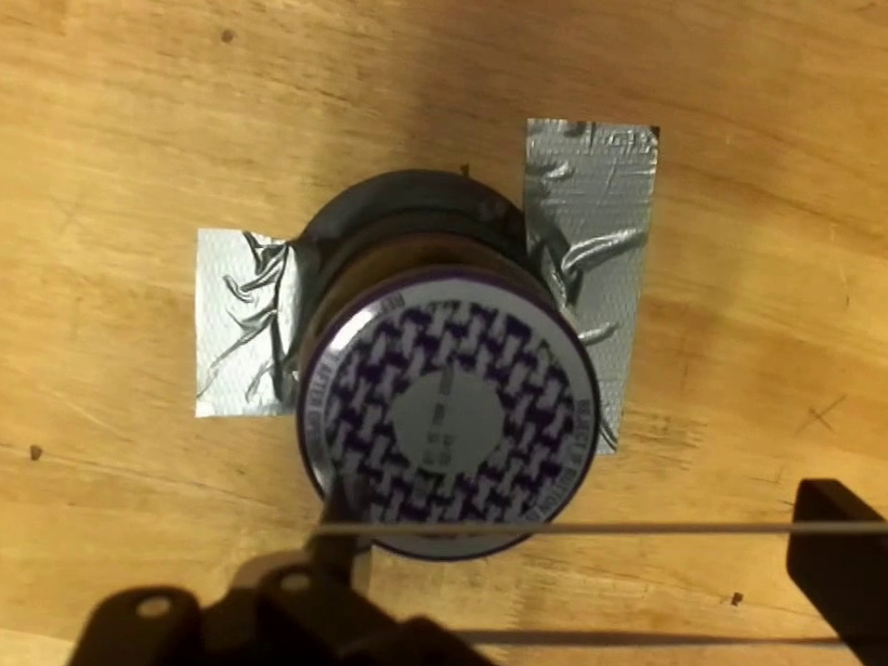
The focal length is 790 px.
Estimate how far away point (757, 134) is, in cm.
29.3
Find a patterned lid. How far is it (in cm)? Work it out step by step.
Pixel: (446, 409)
Edge pixels: (301, 395), (598, 395)
Apparent size = 598 - 301 = 297 px
Actual size: about 6.3 cm
Distance from the camera = focal length * actual size / apparent size = 790 * 6.3 / 297 = 16.8 cm
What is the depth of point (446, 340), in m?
0.166
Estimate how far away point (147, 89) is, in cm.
27.5
